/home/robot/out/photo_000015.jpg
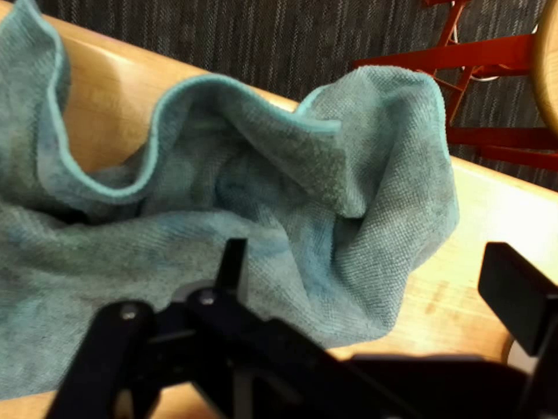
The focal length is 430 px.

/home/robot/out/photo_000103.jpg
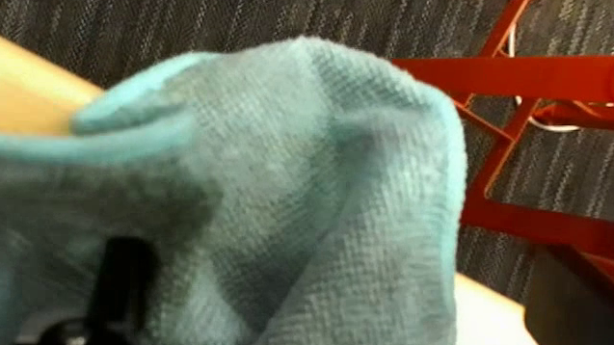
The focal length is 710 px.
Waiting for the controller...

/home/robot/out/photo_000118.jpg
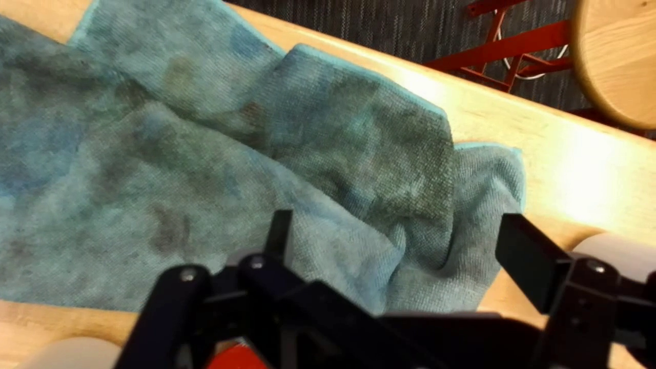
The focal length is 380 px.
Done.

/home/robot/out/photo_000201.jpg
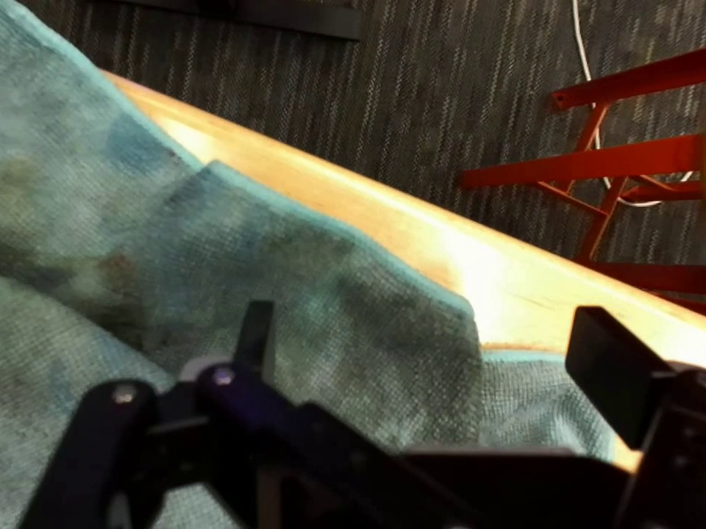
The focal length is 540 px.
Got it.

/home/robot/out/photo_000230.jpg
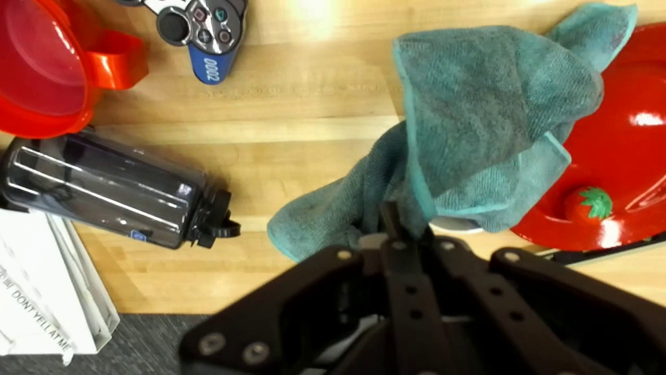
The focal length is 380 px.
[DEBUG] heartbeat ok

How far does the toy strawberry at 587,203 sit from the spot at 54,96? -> 52.5 centimeters.
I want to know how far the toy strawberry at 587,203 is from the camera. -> 39.7 centimeters.
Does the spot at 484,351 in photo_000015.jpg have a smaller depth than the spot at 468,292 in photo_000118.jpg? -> No.
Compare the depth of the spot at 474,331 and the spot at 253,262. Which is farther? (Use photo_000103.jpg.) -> The spot at 474,331.
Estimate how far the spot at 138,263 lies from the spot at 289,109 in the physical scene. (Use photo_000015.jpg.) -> 11.4 centimeters.
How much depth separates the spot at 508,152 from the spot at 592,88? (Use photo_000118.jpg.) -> 35.2 centimeters.
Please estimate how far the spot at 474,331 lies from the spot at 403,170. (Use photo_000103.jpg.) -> 7.1 centimeters.
